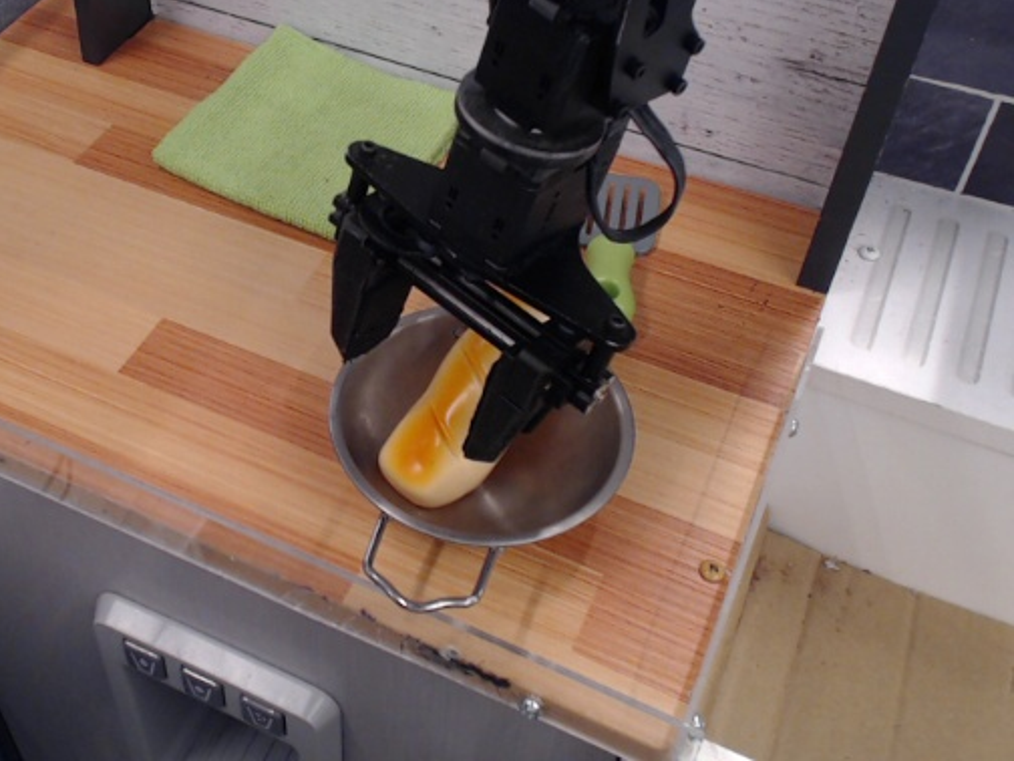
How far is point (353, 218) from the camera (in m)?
0.366
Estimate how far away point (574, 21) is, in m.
0.288
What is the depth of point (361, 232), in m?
0.364
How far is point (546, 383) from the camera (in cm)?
34.0
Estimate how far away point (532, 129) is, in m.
0.309
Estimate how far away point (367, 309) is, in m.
0.383
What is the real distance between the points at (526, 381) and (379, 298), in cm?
6.4
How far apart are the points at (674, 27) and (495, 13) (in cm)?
4.4
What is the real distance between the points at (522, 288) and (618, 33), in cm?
8.1
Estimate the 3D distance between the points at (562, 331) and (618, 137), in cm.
5.7
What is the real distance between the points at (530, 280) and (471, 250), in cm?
1.8
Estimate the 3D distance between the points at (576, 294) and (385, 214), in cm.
6.3
